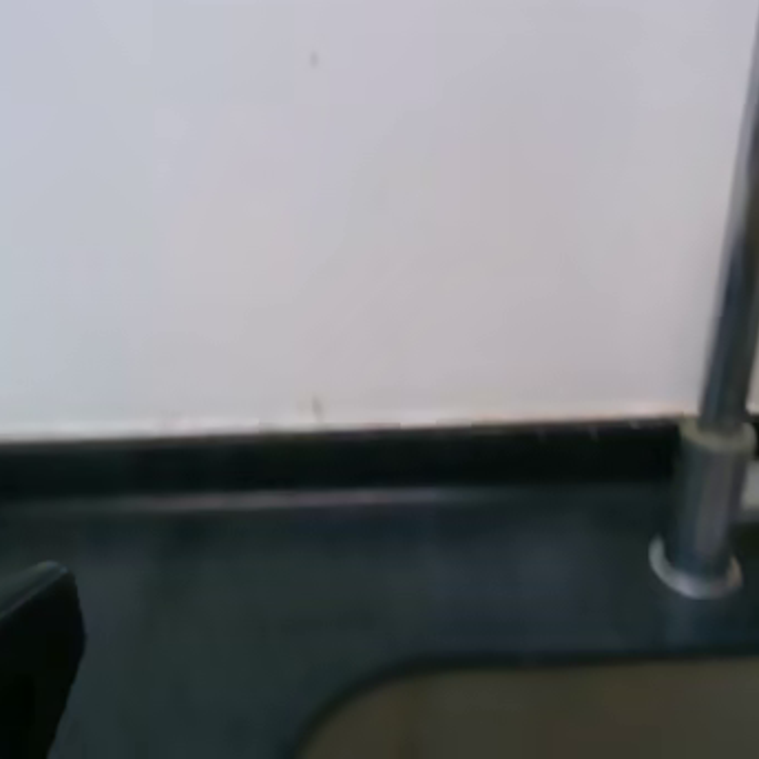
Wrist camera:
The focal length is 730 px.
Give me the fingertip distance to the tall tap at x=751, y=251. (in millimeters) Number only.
306

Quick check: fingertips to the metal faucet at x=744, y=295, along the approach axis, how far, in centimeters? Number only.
26.4

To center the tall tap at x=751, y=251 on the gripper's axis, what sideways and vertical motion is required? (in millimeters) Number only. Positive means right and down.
148, 39

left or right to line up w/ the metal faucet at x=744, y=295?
right

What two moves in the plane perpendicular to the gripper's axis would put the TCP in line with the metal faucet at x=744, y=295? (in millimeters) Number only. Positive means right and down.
149, 61

